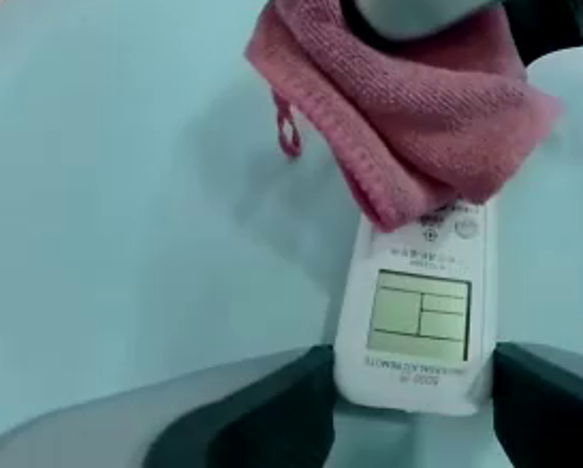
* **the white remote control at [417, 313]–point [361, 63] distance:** 7.4 centimetres
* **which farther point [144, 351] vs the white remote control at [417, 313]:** Point [144, 351]
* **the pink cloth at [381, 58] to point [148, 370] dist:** 14.1 centimetres
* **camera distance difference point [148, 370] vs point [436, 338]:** 5.9 centimetres
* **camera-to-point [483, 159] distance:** 8.9 centimetres
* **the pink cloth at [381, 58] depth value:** 8.7 centimetres
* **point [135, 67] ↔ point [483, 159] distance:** 22.8 centimetres
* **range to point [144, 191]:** 16.2 centimetres
